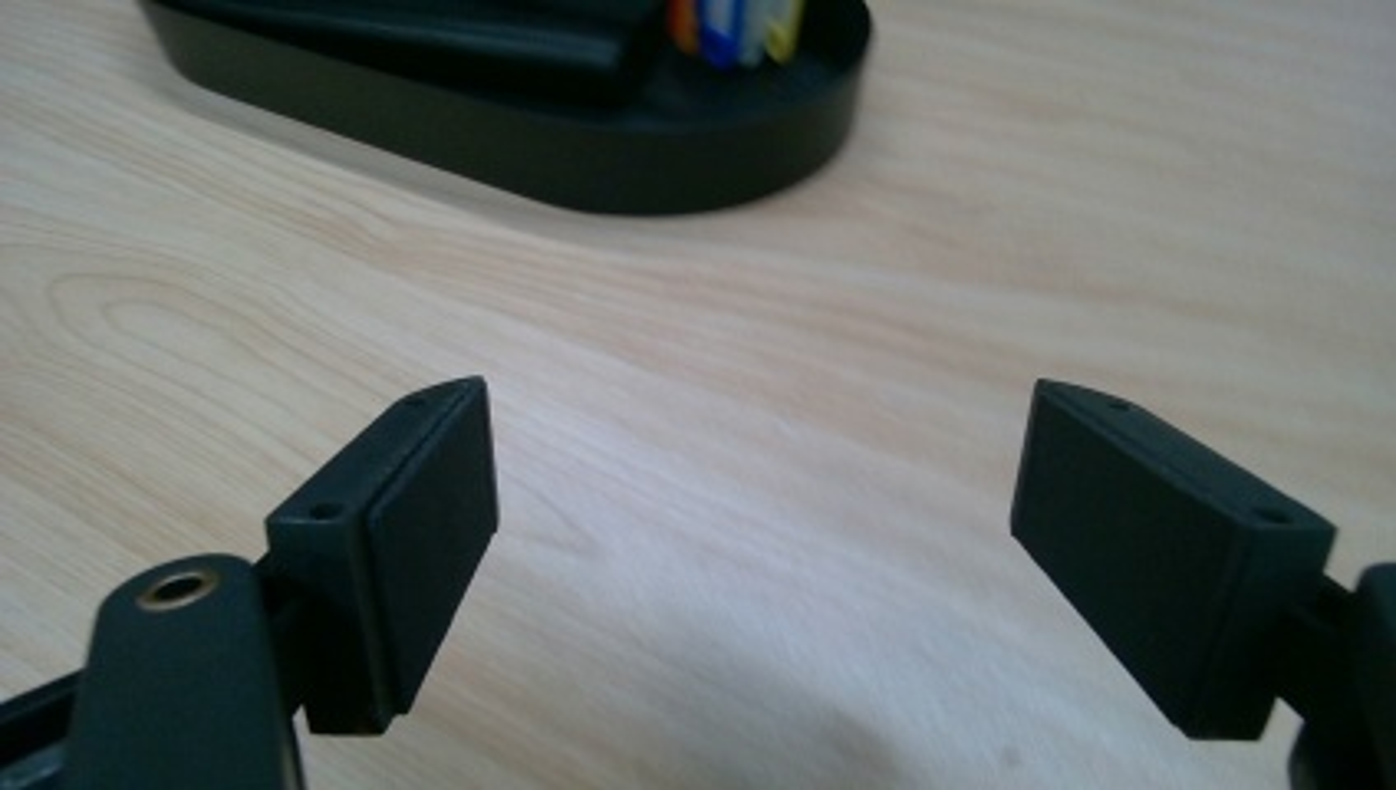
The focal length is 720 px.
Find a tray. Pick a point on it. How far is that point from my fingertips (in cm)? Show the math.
Where the fingertips would meet: pixel (753, 436), depth ≈ 11.2 cm
Tray: pixel (660, 156), depth ≈ 20.2 cm
Ahead = object depth - fingertip depth = 20.2 - 11.2 = 9.0 cm
Right of the fingertips ≈ -1.9 cm
Down from the fingertips ≈ -7.4 cm
Total distance = √(ahead² + right² + down²) = √(9.0² + (-1.9)² + (-7.4)²) = 11.8 cm
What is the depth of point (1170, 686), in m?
0.073
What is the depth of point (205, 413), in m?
0.166
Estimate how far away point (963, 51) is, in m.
0.301
